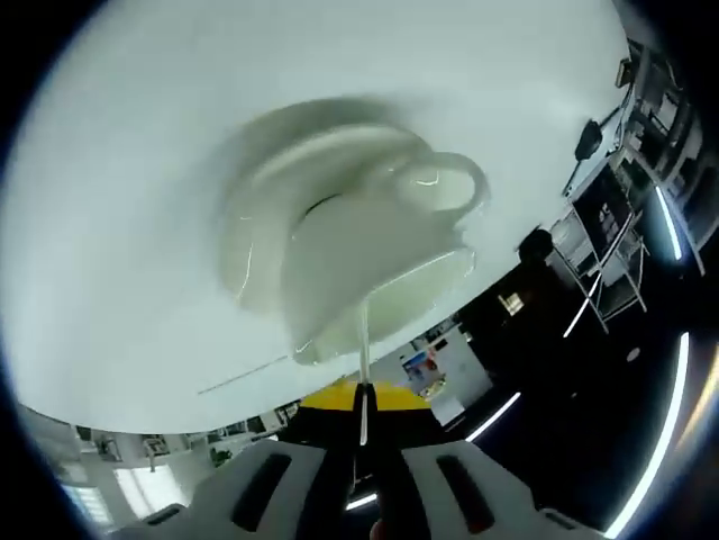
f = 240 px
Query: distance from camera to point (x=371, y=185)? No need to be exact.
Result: 10 cm, roughly.
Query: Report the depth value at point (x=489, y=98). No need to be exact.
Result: 11 cm or so.
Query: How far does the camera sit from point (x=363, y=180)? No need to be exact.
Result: I'd say 10 cm.
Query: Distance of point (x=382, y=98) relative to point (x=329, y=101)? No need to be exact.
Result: The distance is about 3 cm.
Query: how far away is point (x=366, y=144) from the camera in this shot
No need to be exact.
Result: It's 9 cm away.
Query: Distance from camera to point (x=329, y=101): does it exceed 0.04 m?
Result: Yes
